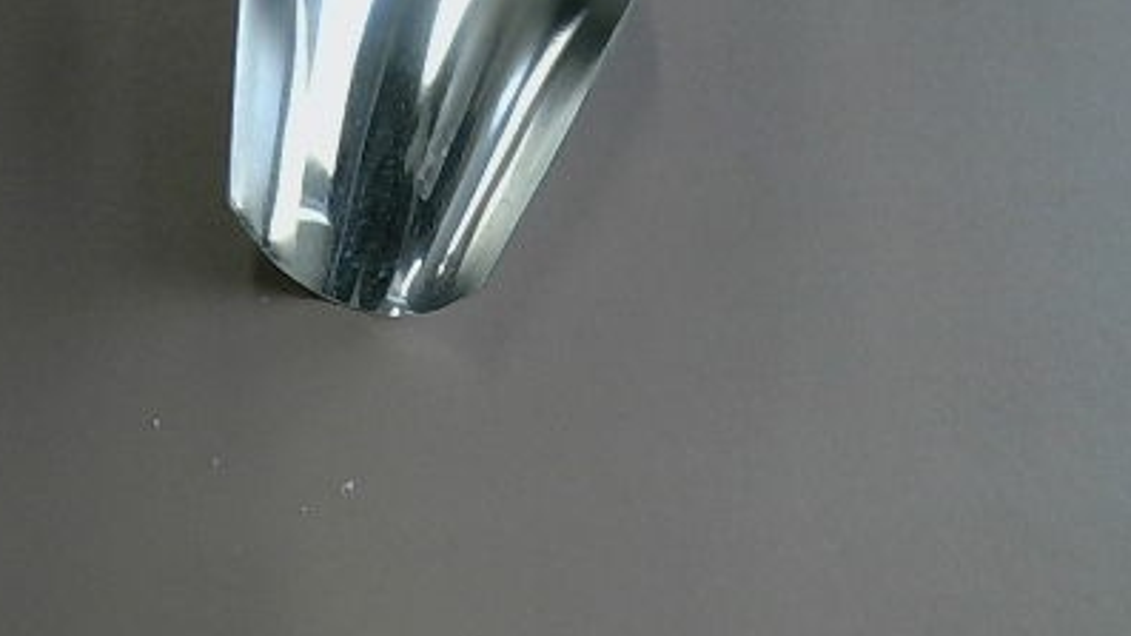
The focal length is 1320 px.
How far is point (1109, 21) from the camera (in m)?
0.345
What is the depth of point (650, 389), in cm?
34.7
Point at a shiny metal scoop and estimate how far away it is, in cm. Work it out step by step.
Position in the image: (434, 44)
Endpoints: (235, 55), (596, 68)
Size in the image = sqrt((596 - 235)^2 + (68 - 55)^2) = 361 px
Physical size: about 8.7 cm
Depth = focal length * physical size / size in the image = 1320 * 8.7 / 361 = 31.8 cm
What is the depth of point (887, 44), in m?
0.346
